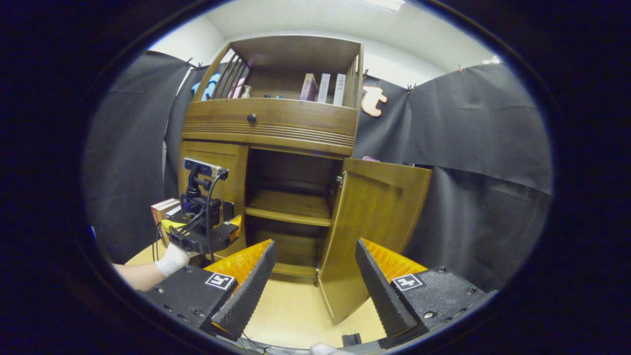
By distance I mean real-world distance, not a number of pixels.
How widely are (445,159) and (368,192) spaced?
2.192ft

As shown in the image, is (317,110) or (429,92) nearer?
(317,110)

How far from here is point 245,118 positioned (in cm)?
36.5

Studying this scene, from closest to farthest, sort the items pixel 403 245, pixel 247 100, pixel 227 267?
pixel 227 267 → pixel 403 245 → pixel 247 100

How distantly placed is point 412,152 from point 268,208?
95.7 cm

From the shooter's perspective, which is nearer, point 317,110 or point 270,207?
point 317,110

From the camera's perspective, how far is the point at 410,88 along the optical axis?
3.002ft

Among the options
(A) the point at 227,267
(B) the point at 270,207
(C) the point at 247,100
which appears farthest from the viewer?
(B) the point at 270,207

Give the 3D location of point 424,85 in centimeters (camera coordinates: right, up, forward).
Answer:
(79.3, 79.7, 73.8)

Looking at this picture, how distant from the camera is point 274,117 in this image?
37.1 cm

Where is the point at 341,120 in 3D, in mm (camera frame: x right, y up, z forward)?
(65, 182, 385)

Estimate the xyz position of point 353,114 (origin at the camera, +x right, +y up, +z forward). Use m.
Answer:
(0.099, 0.205, 0.386)

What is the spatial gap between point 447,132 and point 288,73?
0.95 meters

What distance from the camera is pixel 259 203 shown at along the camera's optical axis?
532 mm

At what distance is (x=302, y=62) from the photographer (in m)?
0.59

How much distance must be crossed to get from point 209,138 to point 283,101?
0.24 m

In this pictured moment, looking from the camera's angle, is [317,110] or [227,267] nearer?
[227,267]

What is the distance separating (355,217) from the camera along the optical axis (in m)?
0.32

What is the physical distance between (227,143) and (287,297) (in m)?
0.65

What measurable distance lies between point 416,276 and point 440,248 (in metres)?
0.80

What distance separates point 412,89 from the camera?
89.7 cm

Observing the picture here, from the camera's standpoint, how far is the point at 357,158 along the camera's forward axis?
95.0 centimetres

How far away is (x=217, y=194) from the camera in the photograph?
0.41m
